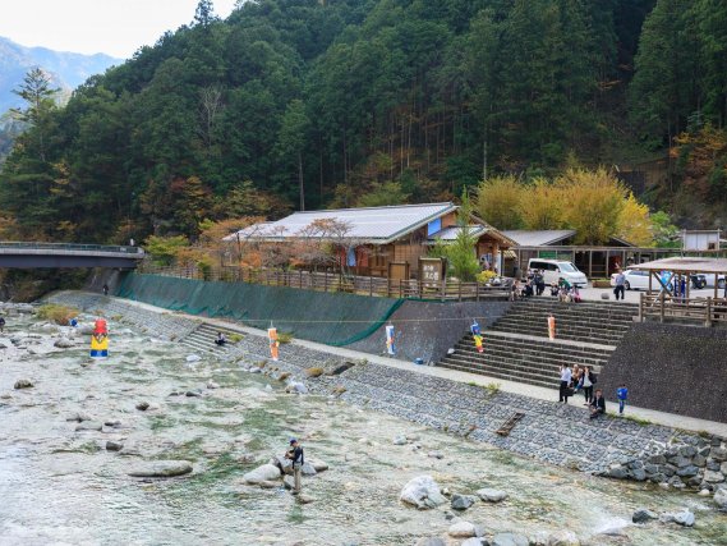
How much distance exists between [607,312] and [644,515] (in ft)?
37.0

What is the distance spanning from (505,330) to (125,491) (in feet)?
51.3

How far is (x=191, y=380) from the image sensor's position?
2739 cm

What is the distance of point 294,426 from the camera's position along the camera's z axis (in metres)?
20.4

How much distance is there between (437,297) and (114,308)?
34.5 metres

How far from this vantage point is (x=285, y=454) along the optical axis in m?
17.2

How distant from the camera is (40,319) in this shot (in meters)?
47.5

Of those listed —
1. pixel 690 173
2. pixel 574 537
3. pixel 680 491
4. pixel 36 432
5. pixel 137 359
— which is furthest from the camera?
pixel 690 173

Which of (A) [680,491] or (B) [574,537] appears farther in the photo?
(A) [680,491]

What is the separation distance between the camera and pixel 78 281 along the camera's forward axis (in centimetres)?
6489

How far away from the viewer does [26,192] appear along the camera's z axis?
6863 cm

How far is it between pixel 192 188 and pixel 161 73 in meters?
17.3

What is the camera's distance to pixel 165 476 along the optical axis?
52.4ft

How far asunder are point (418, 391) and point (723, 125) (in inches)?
1518

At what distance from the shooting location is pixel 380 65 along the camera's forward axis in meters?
63.5

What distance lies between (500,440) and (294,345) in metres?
14.3

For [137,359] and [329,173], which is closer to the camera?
[137,359]

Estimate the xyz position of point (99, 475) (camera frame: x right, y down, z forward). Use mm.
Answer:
(-6514, 4971, 15911)

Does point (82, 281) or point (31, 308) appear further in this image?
point (82, 281)

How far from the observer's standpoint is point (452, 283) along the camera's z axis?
26.3 meters

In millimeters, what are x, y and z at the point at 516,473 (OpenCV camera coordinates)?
(3746, 4906, 16074)

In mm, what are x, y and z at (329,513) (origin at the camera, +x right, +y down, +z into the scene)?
(-736, 5108, 13868)

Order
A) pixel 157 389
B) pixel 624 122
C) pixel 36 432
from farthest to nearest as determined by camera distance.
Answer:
pixel 624 122
pixel 157 389
pixel 36 432
